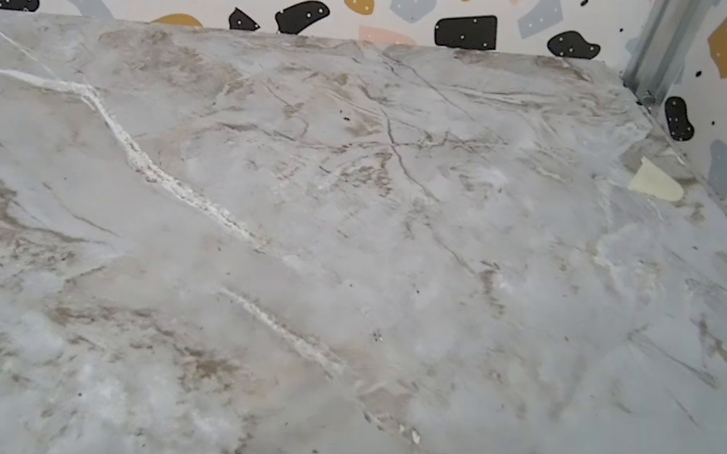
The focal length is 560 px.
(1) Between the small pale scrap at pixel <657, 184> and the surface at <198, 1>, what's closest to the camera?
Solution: The small pale scrap at pixel <657, 184>.
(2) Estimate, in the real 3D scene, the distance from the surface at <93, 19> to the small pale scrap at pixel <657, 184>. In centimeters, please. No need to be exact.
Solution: 44 centimeters.
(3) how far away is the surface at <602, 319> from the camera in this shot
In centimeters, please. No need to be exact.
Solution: 28 centimeters.
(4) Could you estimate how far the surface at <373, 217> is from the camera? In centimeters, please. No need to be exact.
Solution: 31 centimeters.
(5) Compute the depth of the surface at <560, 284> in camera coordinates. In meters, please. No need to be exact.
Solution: 0.29 meters.
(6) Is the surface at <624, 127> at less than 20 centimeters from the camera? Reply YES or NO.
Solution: NO.
